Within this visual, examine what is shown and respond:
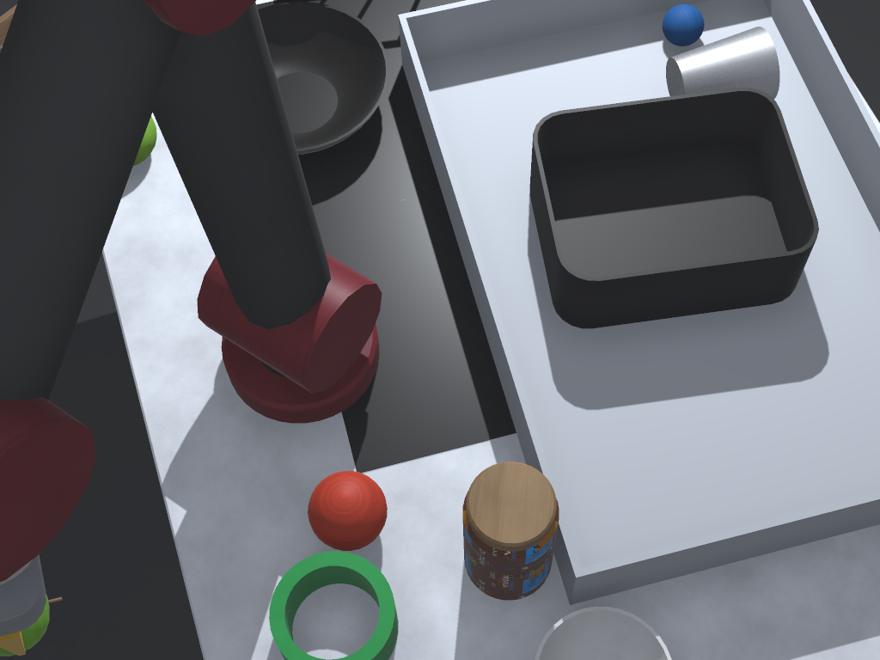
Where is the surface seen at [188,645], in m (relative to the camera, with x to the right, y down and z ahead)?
(-0.394, 0.495, 1.994)

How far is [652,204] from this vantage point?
48.83 inches

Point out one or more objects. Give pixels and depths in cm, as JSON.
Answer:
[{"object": "ball", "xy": [683, 25], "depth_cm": 130.3}]

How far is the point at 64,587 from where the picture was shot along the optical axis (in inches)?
80.51

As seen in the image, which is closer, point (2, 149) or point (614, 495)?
point (2, 149)

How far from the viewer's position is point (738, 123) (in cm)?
124.1

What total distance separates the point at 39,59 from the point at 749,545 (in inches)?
26.79

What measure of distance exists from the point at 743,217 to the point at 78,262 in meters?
0.741

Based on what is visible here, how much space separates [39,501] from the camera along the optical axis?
0.698 m

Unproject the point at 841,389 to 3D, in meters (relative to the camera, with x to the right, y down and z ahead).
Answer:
(0.361, 0.054, 1.144)

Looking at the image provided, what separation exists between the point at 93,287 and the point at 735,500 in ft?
4.986

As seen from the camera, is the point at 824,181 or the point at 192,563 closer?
the point at 192,563

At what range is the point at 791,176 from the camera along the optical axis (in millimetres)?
1168

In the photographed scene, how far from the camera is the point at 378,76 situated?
4.236 ft

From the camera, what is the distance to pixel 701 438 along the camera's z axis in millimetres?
1125

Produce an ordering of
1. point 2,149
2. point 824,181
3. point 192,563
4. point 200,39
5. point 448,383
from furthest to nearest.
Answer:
point 824,181 > point 448,383 > point 192,563 > point 200,39 > point 2,149

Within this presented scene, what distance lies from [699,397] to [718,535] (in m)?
0.171

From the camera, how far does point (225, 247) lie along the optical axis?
0.935 meters
